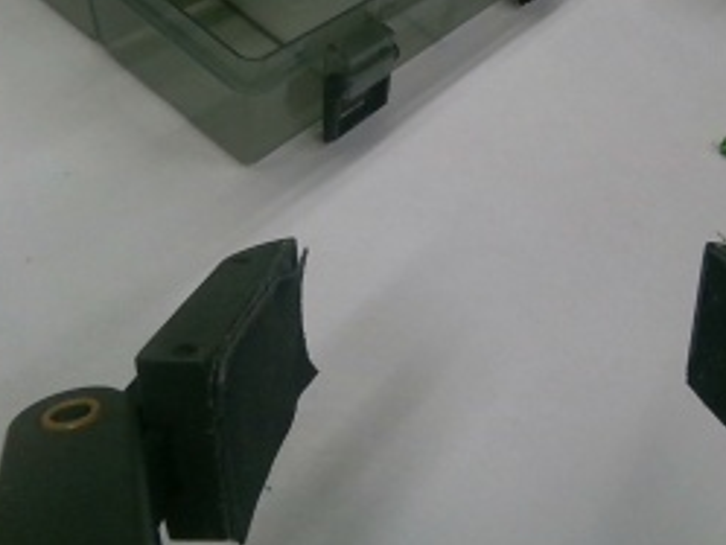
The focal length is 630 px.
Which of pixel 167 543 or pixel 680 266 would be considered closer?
pixel 167 543

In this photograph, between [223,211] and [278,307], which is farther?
[223,211]

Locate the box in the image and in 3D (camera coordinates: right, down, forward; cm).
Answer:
(258,27), at (-3.5, -8.3, 22.0)

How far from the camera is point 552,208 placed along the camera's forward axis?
0.661 ft

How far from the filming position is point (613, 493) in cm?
15.5

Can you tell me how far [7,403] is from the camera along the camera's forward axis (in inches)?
5.75

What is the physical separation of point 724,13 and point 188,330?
30.9 centimetres

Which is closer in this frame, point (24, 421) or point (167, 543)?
point (24, 421)

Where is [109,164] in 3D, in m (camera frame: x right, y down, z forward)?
(-0.070, -0.030, 0.183)

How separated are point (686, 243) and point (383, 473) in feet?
0.428

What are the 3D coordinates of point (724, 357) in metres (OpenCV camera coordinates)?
(0.054, 0.013, 0.088)

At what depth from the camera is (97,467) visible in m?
0.063

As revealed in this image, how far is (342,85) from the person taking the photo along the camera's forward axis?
177 millimetres

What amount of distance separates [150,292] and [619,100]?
183 mm

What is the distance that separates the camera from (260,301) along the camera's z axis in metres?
0.086

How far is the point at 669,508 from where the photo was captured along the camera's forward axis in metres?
0.155

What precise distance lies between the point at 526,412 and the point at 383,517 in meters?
0.047

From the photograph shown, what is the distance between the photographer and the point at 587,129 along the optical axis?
0.734 feet
